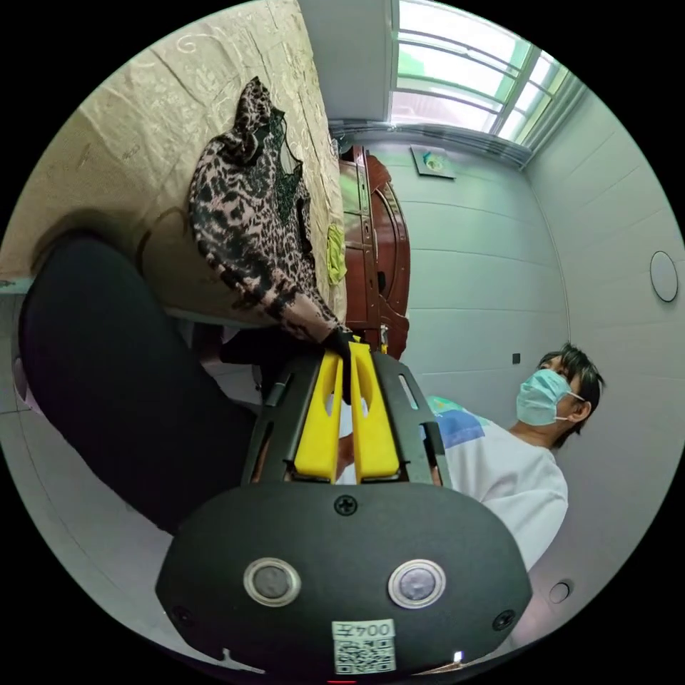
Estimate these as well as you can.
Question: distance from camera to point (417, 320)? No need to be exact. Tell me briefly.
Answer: The depth is 1.9 meters.

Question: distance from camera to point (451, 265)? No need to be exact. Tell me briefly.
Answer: The depth is 1.8 meters.

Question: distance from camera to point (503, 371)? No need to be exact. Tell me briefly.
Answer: The depth is 1.8 meters.

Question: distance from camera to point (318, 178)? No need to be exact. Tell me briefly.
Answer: The depth is 0.9 meters.

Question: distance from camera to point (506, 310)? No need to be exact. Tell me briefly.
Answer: The depth is 1.8 meters.

